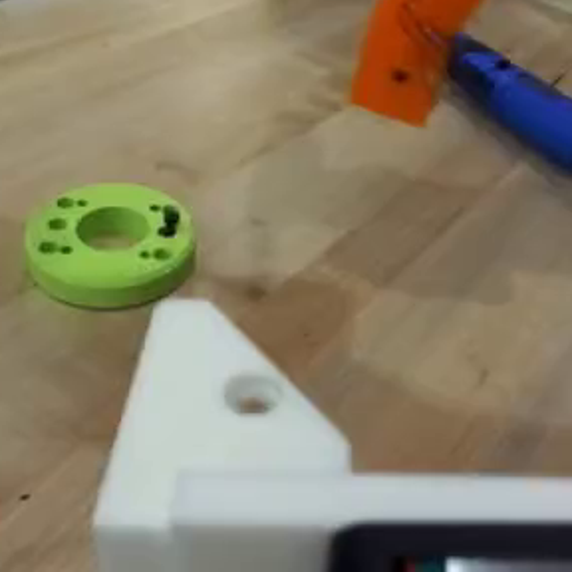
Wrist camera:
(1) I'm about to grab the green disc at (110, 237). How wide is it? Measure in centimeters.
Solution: Around 8.5 centimeters, I'd say.
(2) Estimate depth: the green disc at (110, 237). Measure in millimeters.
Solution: Maybe 408 millimeters.
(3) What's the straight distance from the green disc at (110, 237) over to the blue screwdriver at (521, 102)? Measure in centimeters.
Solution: Roughly 32.6 centimeters.
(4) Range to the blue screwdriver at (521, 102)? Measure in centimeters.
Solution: Roughly 56.1 centimeters.
